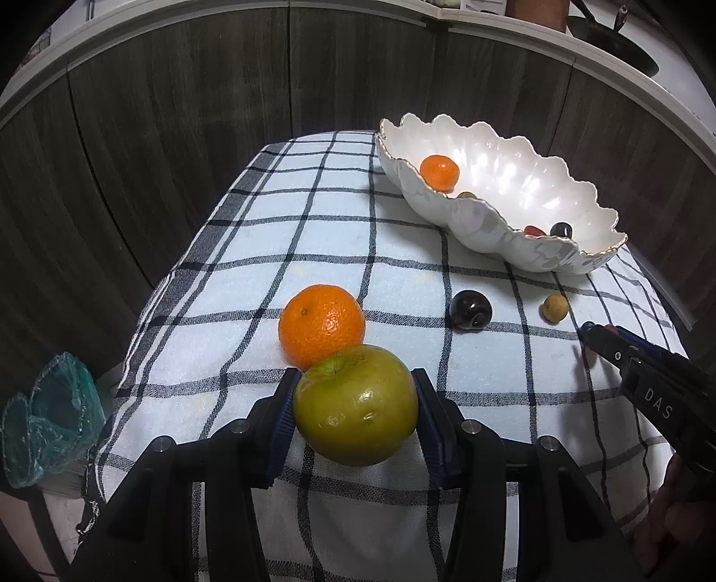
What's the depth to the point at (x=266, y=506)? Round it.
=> approximately 0.10 metres
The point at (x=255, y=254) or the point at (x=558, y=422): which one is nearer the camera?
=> the point at (x=558, y=422)
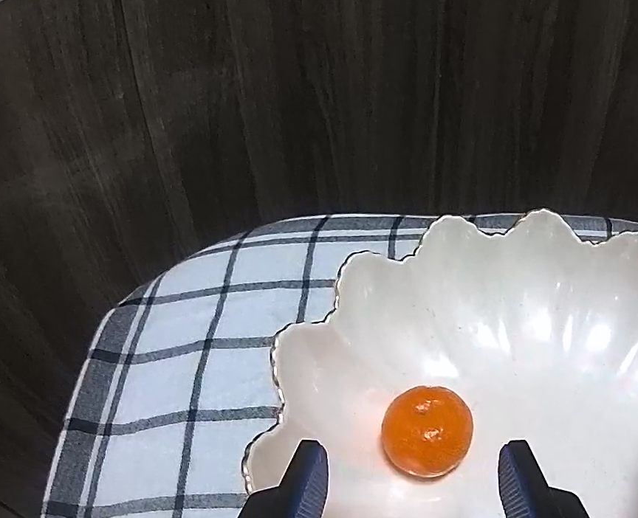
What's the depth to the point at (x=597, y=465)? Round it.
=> approximately 0.19 metres
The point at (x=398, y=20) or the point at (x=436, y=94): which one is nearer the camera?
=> the point at (x=398, y=20)
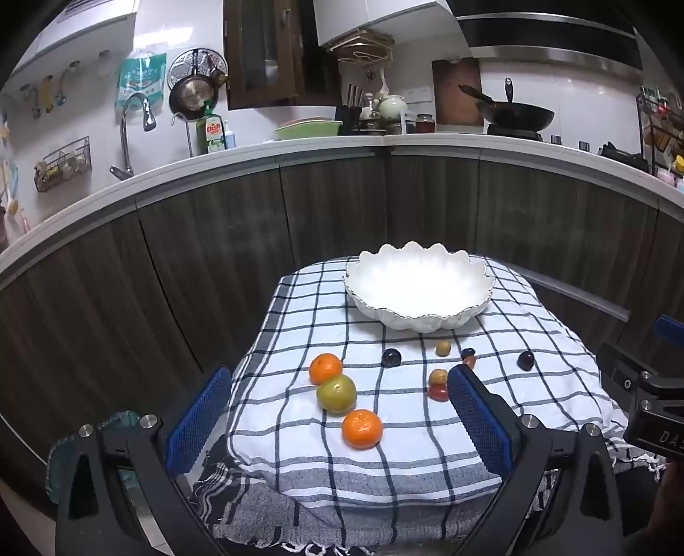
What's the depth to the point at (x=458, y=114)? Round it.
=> approximately 1.00 metres
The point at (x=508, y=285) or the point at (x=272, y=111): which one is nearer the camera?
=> the point at (x=508, y=285)
